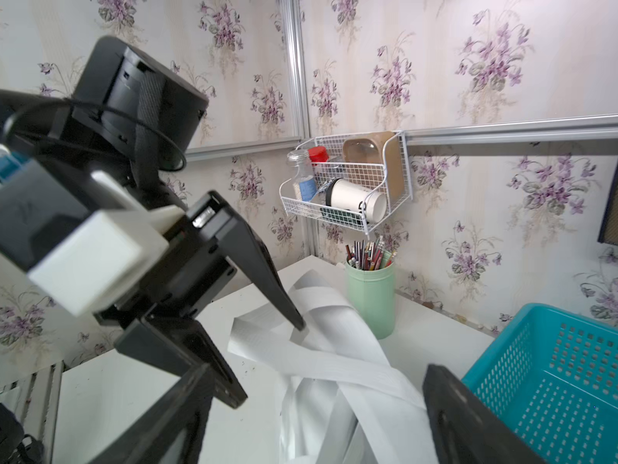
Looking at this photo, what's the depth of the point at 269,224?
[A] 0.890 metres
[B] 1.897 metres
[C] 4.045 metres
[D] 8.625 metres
[A]
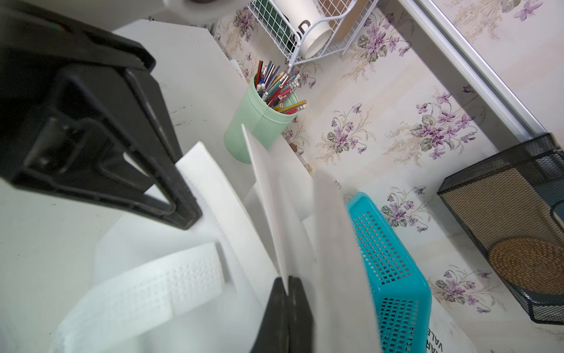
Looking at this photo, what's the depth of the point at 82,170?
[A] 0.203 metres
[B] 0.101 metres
[B]
